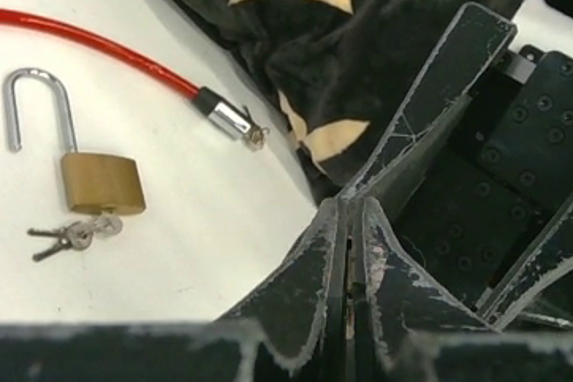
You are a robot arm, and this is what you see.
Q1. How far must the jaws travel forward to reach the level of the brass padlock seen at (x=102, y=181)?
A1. The forward offset of the brass padlock seen at (x=102, y=181) from the gripper's fingertips along the gripper's pointing direction is 18.4 cm.

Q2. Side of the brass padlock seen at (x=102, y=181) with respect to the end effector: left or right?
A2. Relative to my fingers, the brass padlock seen at (x=102, y=181) is on my left.

